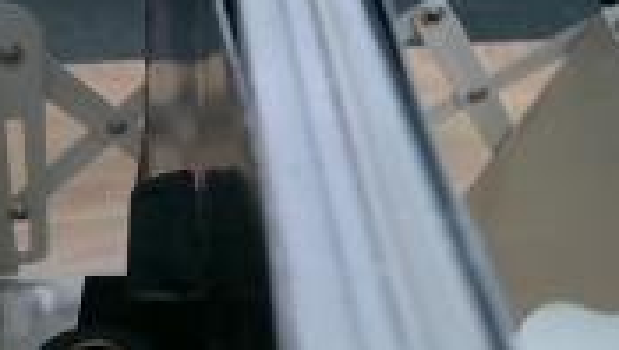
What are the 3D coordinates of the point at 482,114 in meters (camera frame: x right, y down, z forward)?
(0.074, -0.026, 0.363)

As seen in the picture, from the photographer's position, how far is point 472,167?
46.6cm

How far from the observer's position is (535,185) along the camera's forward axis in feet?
1.175

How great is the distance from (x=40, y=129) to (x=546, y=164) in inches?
8.32

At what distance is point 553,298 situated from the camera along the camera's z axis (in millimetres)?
347

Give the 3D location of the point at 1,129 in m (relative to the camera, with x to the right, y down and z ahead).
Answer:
(-0.110, -0.017, 0.261)

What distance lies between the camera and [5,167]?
0.914 feet

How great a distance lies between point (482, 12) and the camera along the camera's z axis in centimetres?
163.1

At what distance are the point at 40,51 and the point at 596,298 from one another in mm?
228

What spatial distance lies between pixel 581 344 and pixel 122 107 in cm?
26.4

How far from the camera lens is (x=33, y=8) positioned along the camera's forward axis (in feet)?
4.254

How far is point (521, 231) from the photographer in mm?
368

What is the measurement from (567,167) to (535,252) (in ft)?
0.142

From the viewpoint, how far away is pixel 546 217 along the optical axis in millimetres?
351

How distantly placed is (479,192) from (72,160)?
0.205 meters

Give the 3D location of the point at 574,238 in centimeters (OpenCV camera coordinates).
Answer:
(10.2, 2.6, 33.3)

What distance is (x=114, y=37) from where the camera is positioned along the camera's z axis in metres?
1.295
